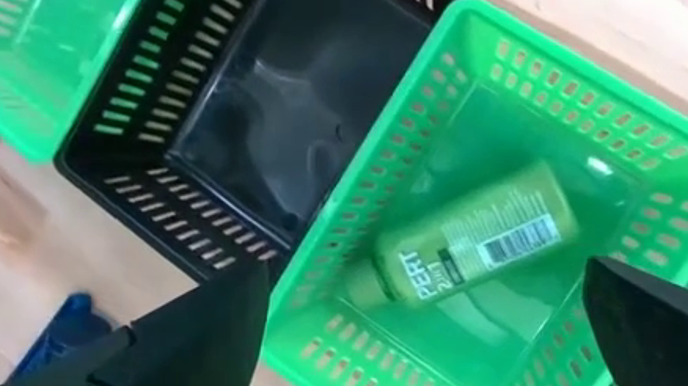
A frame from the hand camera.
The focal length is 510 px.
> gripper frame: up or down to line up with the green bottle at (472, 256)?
down
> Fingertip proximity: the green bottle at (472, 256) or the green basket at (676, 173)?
the green bottle
